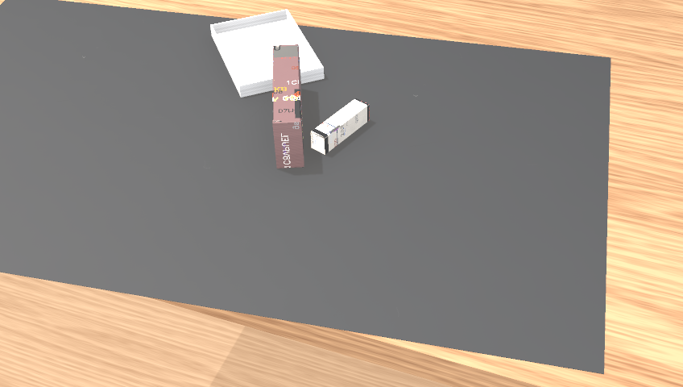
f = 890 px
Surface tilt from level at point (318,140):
89 degrees
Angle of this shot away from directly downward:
48 degrees
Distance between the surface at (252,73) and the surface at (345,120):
13 centimetres
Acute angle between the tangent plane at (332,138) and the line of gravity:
1 degree
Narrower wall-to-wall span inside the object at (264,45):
7 centimetres
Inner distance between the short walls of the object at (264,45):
11 centimetres
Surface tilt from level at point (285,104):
0 degrees
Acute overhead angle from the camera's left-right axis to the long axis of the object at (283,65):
87 degrees
